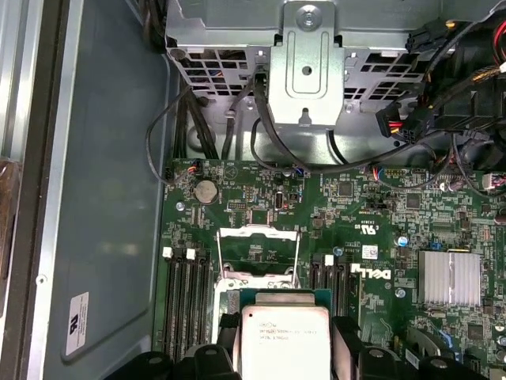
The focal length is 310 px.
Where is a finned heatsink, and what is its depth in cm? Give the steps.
Pixel: (450, 279)
Endpoints: (449, 304), (451, 251)
Size in pixels = sqrt((451 - 449)**2 + (304 - 251)**2) = 53 px
Actual size ~ 4.2 cm
Depth = focal length * actual size / size in pixels = 310 * 4.2 / 53 = 24.6 cm
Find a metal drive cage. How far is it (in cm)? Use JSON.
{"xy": [307, 55], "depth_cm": 20.3}
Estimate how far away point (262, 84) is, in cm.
22.2
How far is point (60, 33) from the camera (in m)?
0.143
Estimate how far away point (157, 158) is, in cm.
27.2
